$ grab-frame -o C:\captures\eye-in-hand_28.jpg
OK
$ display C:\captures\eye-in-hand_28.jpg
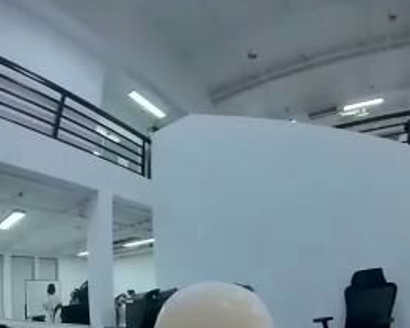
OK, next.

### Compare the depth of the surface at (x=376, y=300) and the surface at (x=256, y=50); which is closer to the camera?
surface at (x=376, y=300)

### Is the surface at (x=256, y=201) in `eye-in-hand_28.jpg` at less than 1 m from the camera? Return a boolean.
false

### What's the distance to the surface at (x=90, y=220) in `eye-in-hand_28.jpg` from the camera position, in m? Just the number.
2.67

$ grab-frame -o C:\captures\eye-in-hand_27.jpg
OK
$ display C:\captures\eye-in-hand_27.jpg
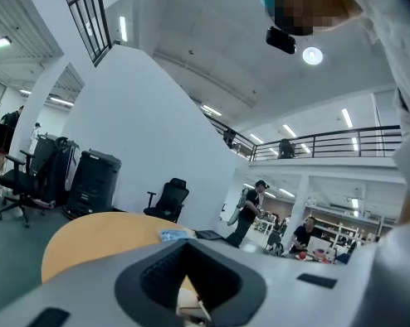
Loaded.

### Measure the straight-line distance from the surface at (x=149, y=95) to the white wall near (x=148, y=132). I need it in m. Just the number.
0.76

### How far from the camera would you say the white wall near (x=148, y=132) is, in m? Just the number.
2.18

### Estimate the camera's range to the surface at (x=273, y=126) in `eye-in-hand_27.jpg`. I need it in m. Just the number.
6.04

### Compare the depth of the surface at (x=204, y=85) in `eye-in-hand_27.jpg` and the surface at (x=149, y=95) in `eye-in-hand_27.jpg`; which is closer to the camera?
surface at (x=149, y=95) in `eye-in-hand_27.jpg`

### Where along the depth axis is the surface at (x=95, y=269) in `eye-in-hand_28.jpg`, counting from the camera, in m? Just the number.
2.35

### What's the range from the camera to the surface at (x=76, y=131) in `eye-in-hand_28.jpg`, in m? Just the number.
3.04

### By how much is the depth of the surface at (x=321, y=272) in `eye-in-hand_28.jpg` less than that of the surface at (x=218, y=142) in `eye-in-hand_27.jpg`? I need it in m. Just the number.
0.94

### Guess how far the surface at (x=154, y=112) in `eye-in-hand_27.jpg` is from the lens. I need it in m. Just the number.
2.24

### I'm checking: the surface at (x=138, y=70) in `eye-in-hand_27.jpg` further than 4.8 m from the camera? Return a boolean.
false

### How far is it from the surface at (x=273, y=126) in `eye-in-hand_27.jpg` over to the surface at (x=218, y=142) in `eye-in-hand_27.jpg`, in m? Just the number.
4.69

